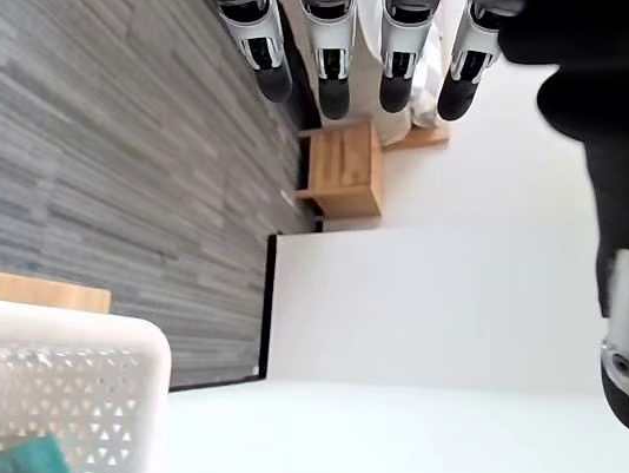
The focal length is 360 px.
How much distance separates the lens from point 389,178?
1.992m

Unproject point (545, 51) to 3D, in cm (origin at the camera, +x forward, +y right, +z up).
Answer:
(5.9, 3.9, 3.1)

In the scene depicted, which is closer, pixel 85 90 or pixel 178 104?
pixel 85 90

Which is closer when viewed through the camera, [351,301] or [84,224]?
[84,224]

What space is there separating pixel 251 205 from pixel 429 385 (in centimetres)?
102.4

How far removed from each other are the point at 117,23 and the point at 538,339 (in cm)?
156.0

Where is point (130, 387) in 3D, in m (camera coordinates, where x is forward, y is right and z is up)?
(0.258, -0.130, -0.107)

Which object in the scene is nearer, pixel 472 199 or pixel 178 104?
pixel 178 104

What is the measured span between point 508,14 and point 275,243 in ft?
5.497

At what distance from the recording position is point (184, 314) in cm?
110.1

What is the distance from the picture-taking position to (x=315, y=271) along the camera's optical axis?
4.921 feet

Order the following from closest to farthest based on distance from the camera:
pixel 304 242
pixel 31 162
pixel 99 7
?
1. pixel 31 162
2. pixel 99 7
3. pixel 304 242

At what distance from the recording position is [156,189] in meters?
1.046

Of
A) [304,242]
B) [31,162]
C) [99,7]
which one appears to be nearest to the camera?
[31,162]

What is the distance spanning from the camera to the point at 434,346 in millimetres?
1257

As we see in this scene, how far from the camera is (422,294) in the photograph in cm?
133.4

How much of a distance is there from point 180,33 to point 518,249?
4.546 ft

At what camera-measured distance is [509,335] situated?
1.184 meters

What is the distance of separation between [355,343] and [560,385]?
0.698 metres

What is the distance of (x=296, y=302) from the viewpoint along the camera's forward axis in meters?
1.473

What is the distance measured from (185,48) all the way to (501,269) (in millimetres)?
1343

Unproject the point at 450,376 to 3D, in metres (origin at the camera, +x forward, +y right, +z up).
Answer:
(1.205, 0.482, -0.496)

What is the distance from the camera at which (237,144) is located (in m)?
1.530
